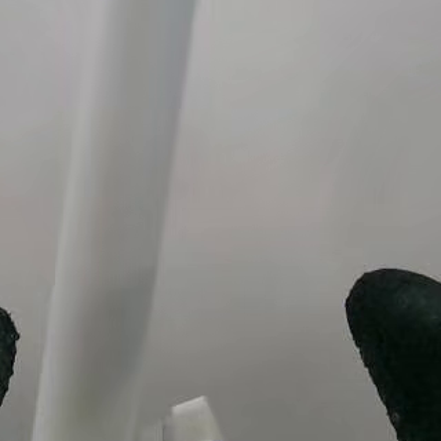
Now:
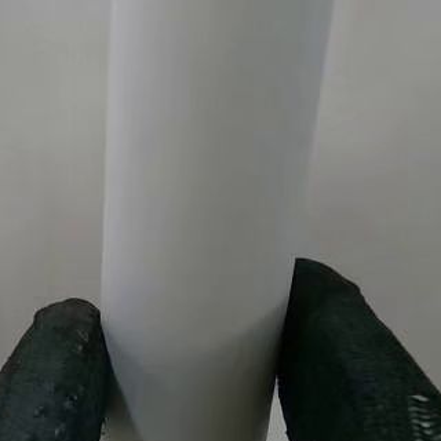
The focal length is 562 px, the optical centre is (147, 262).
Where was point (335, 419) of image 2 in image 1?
on the gripper
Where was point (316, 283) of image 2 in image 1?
on the gripper
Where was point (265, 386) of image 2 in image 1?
on the gripper
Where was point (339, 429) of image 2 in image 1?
on the gripper
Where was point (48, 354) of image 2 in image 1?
on the gripper
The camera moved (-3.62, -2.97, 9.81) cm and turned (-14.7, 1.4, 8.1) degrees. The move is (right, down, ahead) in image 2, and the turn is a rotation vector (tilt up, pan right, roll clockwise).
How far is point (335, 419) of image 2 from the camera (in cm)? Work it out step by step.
Same point in image 1: it moves with the camera, so can't triangulate
Depth by eye ≈ 6.6 cm
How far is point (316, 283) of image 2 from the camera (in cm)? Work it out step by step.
Same point in image 1: it moves with the camera, so can't triangulate
Depth by eye ≈ 8.4 cm
